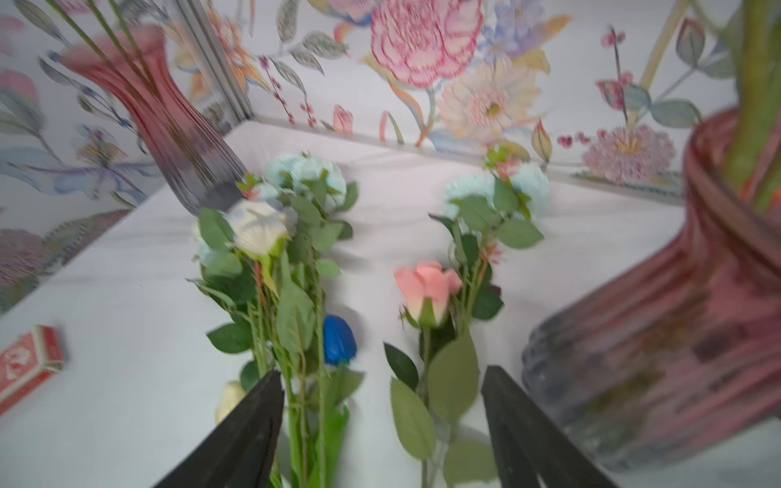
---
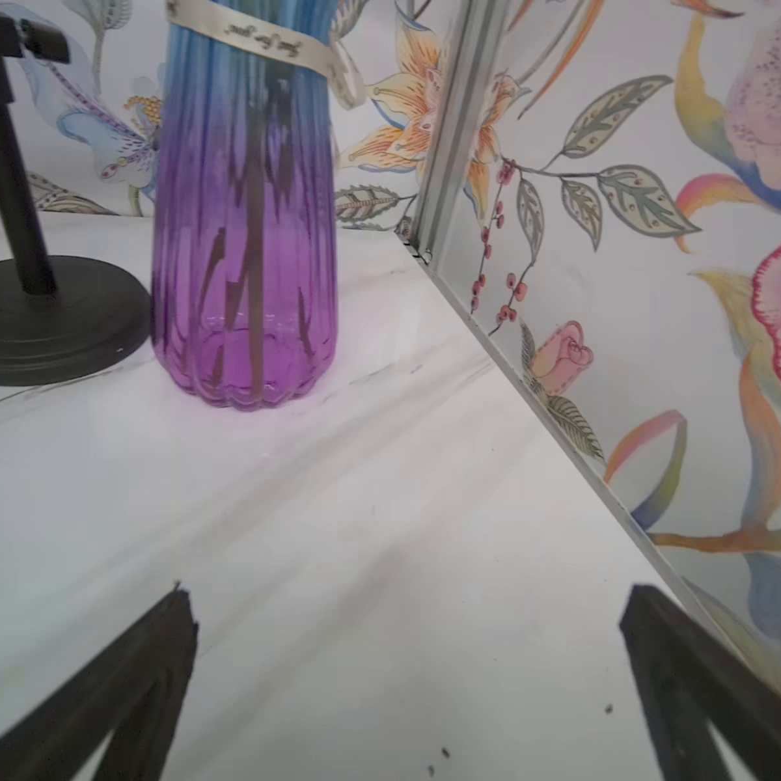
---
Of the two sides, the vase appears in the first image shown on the right.
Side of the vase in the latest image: left.
